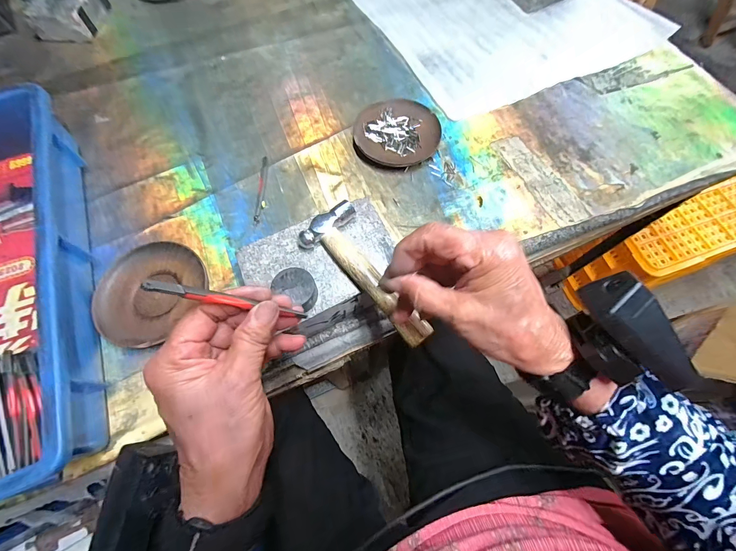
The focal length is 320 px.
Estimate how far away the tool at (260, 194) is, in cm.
40.8
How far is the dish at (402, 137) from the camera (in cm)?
44.1
